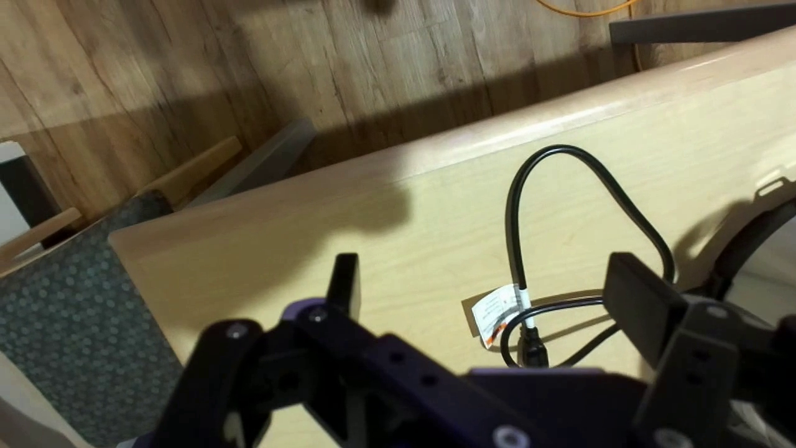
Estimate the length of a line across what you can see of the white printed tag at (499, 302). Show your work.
True span ~ 5.7 cm
Opposite edges: (478, 330), (514, 285)
Span in the image = sqrt((514 - 478)**2 + (330 - 285)**2) = 58 px
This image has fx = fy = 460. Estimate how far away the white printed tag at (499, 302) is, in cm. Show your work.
Distance = focal length * true span / span in the image = 460 * 5.7 / 58 = 45.2 cm
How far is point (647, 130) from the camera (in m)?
0.389
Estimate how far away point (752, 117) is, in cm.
38.9
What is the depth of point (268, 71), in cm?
113.9
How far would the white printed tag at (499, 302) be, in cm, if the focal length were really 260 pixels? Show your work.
Distance = focal length * true span / span in the image = 260 * 5.7 / 58 = 25.6 cm
